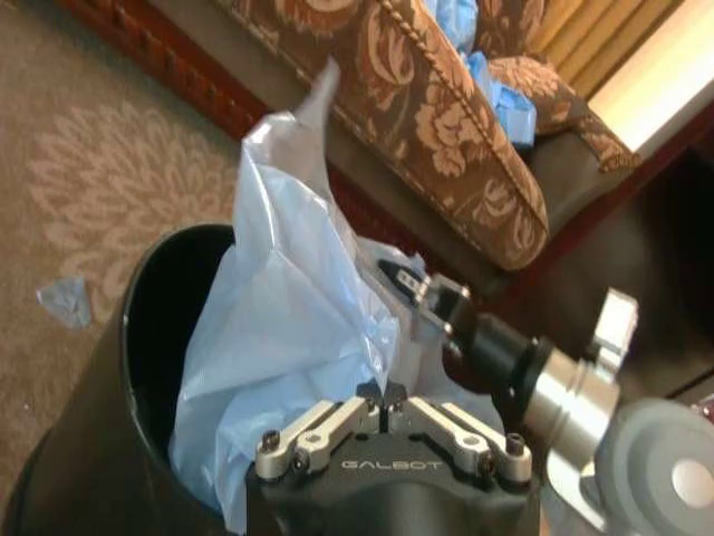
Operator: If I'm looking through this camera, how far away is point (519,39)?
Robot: About 57.8 inches.
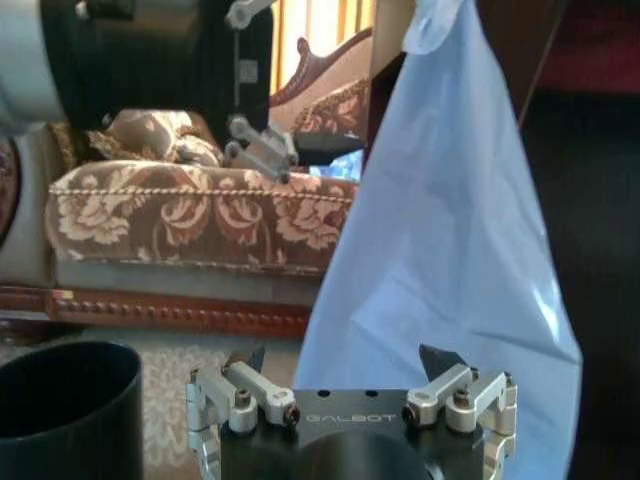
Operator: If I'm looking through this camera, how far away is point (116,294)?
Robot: About 40.5 inches.
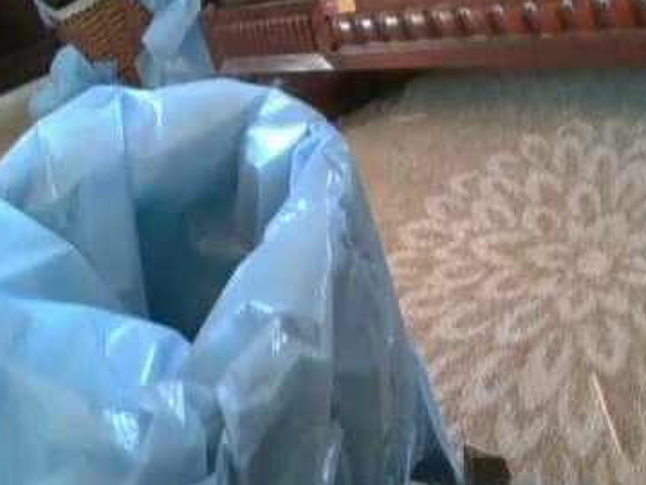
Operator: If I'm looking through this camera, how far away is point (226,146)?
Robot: About 10.1 inches.
